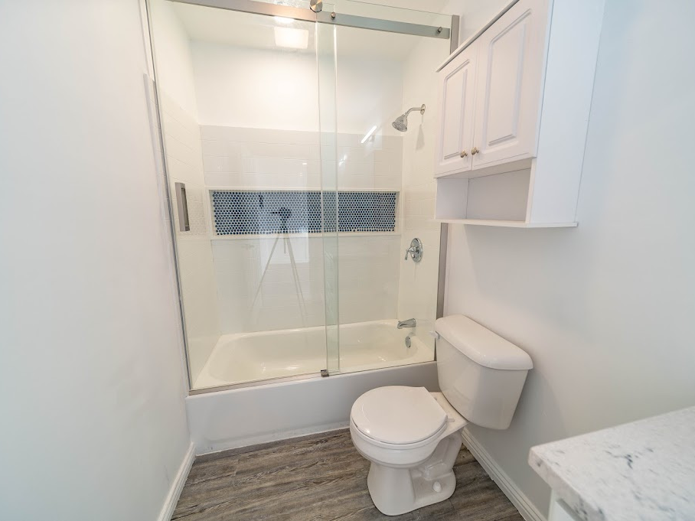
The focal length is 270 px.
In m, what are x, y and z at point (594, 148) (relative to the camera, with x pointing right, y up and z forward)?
(0.80, 0.37, 0.85)

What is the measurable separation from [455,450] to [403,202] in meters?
1.69

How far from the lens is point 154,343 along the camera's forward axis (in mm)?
1167

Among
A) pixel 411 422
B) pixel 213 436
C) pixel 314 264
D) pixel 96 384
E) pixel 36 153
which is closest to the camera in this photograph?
pixel 36 153

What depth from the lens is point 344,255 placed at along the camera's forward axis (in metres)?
2.25

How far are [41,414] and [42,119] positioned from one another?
2.33 feet

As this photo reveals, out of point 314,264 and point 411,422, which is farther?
point 314,264

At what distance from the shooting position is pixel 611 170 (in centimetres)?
81

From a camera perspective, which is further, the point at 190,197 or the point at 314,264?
the point at 314,264

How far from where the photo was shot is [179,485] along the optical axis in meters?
1.29

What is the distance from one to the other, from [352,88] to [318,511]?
2.60 m

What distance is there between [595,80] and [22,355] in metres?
1.71

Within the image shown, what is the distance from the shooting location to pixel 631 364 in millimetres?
791

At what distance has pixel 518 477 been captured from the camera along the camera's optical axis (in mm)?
1221

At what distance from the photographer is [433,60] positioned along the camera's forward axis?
170cm

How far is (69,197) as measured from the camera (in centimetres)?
74

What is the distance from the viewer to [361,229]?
2254 millimetres

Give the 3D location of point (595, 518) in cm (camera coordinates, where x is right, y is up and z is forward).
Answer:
(35, -36, 37)

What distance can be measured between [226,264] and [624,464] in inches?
88.6

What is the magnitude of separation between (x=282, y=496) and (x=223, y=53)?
276 cm

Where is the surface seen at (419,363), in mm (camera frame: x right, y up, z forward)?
(484, -689, 1768)

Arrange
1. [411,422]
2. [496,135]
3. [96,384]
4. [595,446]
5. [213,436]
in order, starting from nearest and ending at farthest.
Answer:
[595,446] < [96,384] < [496,135] < [411,422] < [213,436]

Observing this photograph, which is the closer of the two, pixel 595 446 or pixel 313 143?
pixel 595 446
